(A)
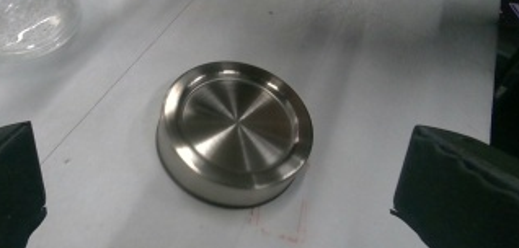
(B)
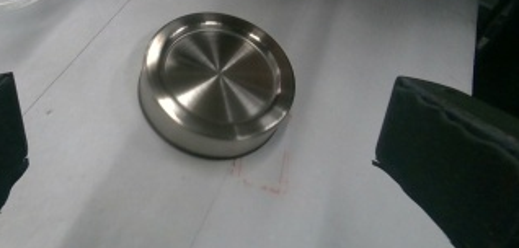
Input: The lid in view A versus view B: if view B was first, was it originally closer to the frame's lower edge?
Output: No.
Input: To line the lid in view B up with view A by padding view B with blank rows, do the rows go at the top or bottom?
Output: Top.
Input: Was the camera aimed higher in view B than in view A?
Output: No.
